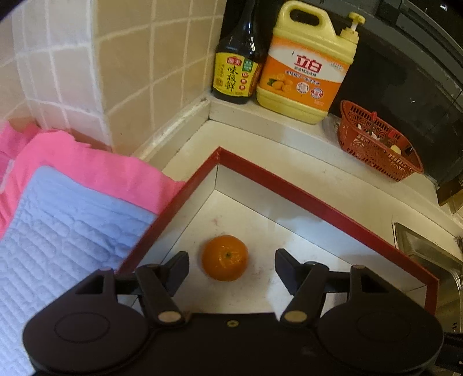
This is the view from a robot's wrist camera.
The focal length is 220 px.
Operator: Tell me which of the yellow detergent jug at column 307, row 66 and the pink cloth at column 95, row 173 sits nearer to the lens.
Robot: pink cloth
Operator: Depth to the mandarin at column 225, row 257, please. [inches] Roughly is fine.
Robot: 7
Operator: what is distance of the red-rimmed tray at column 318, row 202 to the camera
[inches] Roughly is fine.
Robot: 7
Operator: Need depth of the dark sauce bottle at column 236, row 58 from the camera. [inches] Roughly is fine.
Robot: 12
